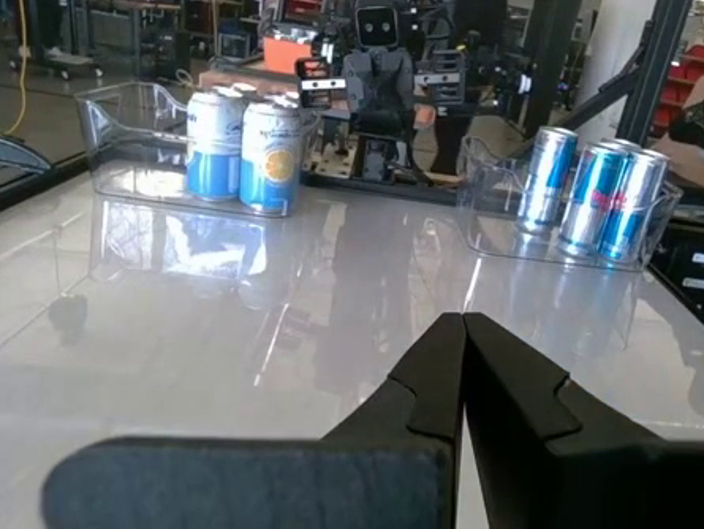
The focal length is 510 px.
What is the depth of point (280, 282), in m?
0.457
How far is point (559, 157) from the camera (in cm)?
68.3
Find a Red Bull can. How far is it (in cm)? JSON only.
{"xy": [605, 157], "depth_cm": 63.3}
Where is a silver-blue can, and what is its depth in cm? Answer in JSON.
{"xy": [215, 108], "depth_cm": 58.8}
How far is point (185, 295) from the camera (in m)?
0.415
